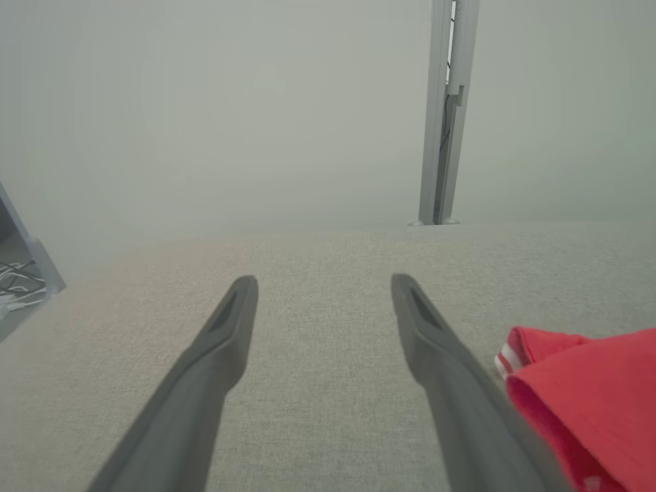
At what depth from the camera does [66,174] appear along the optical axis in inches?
29.72

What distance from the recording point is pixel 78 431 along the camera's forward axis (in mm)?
210

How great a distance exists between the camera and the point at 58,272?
2.977ft

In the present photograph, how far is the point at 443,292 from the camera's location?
0.293 meters

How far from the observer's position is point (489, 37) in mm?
569

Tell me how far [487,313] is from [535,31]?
1.807 feet

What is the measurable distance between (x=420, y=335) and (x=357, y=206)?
66.2 centimetres

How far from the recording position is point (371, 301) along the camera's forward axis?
293 millimetres

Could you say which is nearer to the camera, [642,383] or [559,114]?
[642,383]

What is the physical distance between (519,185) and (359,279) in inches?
20.99

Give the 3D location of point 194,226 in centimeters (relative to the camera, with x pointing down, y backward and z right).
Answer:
(-4.7, -79.2, -31.4)

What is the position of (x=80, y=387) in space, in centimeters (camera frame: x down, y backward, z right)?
(10.6, -24.3, -18.6)

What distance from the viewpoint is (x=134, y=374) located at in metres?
0.248

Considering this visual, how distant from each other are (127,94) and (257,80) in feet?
0.871

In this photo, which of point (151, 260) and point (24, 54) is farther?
point (24, 54)

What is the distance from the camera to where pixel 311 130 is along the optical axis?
0.662 meters

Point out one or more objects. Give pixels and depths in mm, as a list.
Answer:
- jersey (645, 389): 151 mm

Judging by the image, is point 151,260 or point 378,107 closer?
point 151,260
